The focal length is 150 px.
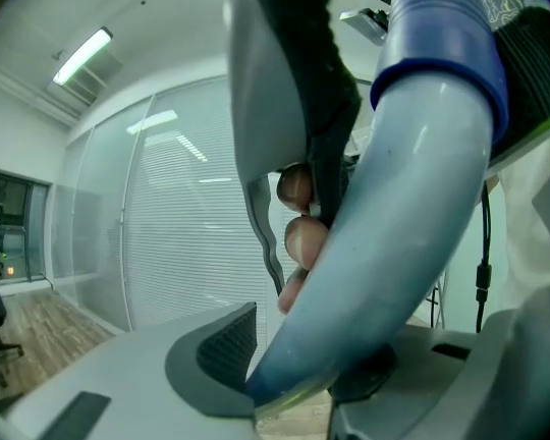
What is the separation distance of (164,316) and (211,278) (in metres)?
0.560

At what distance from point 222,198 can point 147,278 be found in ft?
2.854

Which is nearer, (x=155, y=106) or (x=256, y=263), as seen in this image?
(x=256, y=263)

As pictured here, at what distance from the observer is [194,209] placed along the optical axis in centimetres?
94.0

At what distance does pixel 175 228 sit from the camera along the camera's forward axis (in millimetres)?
939

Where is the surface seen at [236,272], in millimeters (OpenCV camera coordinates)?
(-229, 314, 875)

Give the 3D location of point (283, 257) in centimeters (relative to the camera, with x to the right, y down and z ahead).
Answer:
(5.0, 21.3, 85.8)

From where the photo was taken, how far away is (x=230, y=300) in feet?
2.821

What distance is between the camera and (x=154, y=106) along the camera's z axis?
3.545ft

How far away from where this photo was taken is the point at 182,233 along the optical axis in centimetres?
93.1

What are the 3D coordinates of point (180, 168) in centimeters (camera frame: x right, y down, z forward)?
(-67.4, -37.6, 98.1)

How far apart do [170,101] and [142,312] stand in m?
1.878

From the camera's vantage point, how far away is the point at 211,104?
1019 mm

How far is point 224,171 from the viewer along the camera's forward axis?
0.947 m

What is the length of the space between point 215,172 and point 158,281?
0.891 m

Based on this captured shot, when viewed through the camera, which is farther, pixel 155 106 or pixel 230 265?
pixel 155 106

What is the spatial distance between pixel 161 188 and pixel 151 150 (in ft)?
1.338

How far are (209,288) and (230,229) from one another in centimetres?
40.8

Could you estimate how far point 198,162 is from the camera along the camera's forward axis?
3.189ft

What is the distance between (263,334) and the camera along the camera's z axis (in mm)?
826
